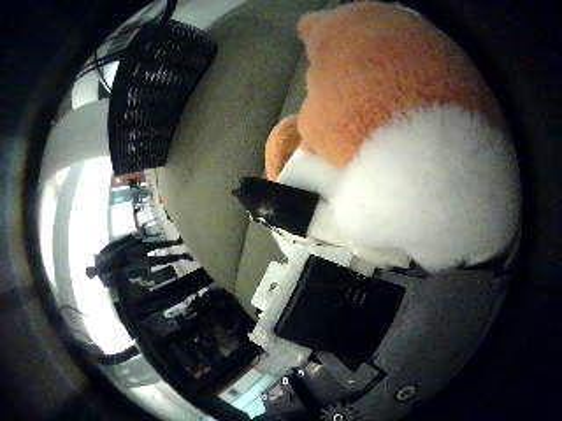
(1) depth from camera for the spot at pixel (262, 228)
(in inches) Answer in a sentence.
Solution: Looking through the camera, the spot at pixel (262, 228) is about 5.2 inches away.
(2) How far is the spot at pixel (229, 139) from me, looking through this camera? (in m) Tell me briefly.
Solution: The depth of the spot at pixel (229, 139) is 0.130 metres.
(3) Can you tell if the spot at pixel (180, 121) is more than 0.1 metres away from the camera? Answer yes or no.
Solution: yes
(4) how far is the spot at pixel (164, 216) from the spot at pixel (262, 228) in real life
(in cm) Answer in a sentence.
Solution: A string stretched from the spot at pixel (262, 228) to the spot at pixel (164, 216) would measure 364.9 centimetres.
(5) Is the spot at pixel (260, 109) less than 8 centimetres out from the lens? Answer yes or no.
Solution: no
